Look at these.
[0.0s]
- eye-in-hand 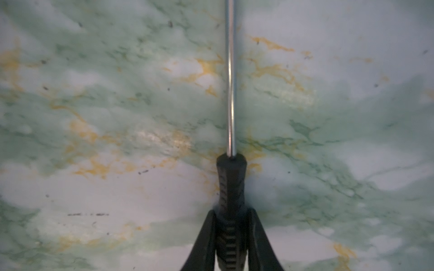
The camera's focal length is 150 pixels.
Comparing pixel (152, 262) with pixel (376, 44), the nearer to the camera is pixel (376, 44).
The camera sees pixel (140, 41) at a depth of 65 mm.
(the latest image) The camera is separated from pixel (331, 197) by 91 mm.
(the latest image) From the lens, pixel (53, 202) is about 91 mm away.
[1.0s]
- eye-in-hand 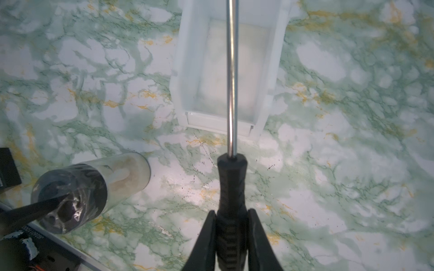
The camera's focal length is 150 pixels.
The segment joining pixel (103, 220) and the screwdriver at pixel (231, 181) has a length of 304 mm.
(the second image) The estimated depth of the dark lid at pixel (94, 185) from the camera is 159 mm.
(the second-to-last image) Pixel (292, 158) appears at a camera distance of 84 mm.
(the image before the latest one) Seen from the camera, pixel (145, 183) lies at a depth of 87 mm.
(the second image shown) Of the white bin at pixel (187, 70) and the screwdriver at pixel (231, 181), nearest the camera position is the screwdriver.
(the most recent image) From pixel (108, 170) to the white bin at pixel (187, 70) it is 152 mm.
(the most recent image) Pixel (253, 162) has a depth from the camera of 250 mm.
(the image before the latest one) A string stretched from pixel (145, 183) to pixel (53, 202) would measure 59 mm.
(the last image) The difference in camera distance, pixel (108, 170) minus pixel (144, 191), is -75 mm.
